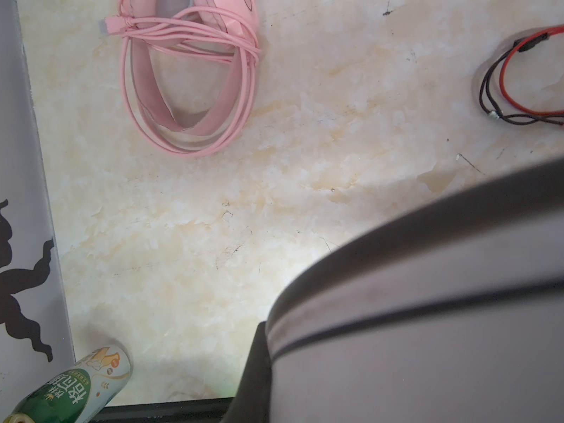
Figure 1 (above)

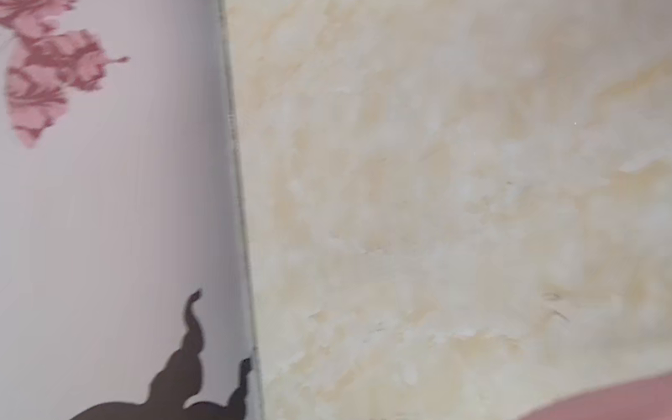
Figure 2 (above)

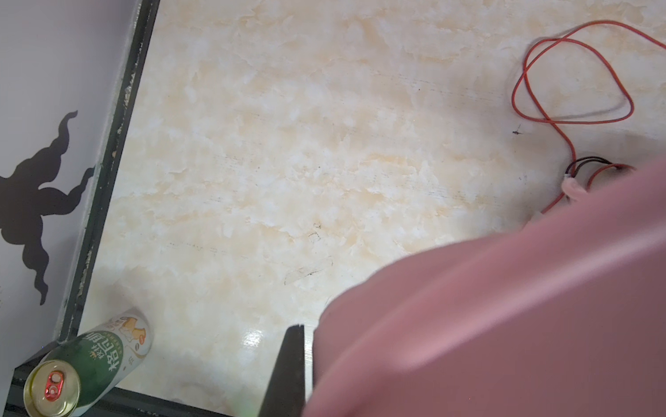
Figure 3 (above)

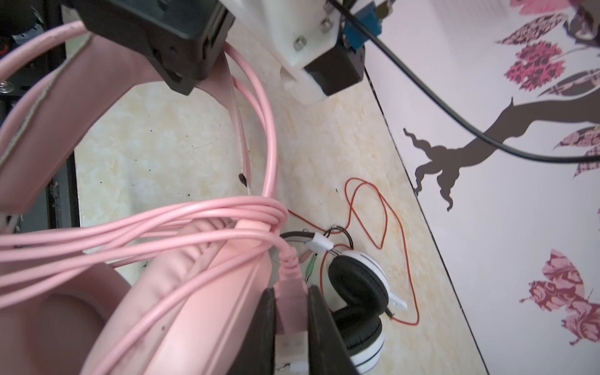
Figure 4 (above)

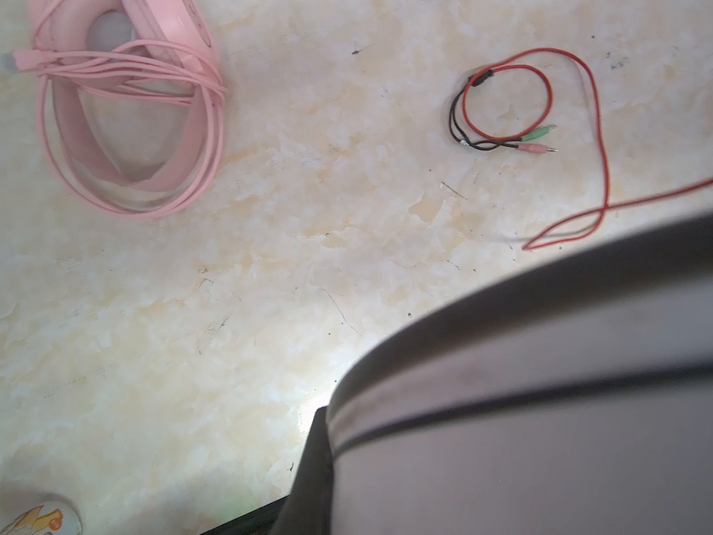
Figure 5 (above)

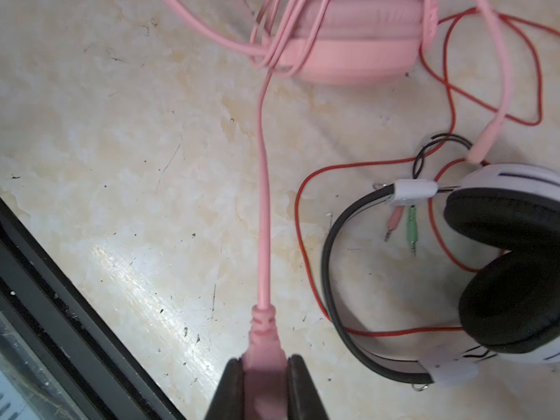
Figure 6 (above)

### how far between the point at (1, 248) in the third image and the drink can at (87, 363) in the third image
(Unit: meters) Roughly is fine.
0.18

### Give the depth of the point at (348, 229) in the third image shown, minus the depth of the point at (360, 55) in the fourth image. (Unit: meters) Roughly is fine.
0.28

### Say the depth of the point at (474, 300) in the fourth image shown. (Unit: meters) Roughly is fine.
0.57

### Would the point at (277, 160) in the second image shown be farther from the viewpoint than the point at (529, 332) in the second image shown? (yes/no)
yes

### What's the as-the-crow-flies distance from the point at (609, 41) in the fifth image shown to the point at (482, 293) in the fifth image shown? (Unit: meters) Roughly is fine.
0.50

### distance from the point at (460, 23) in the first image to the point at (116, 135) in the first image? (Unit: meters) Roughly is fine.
0.47

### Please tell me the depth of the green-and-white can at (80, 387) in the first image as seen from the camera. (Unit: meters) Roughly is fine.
0.28

